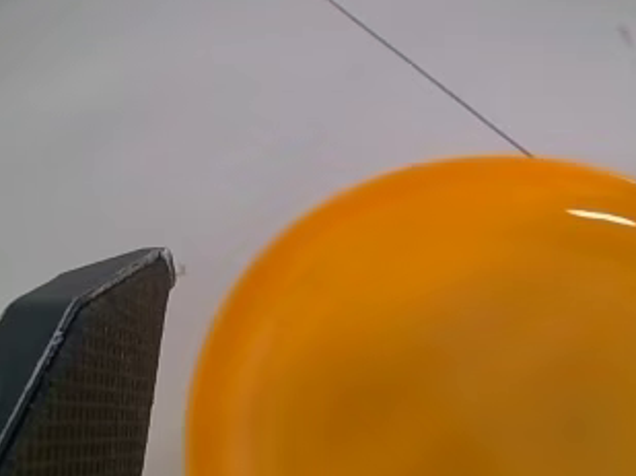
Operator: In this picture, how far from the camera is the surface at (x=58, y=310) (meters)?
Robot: I'd estimate 0.076m.
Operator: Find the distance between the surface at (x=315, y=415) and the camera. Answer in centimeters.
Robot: Depth: 24.2cm.
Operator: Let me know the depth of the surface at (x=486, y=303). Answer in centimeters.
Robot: The surface at (x=486, y=303) sits about 27.3cm away.
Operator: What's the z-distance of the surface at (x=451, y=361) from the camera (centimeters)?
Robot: 25.7cm or so.
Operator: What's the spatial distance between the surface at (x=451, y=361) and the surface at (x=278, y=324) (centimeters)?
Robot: It comes to 5.6cm.
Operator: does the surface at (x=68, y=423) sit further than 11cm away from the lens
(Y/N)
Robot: N.
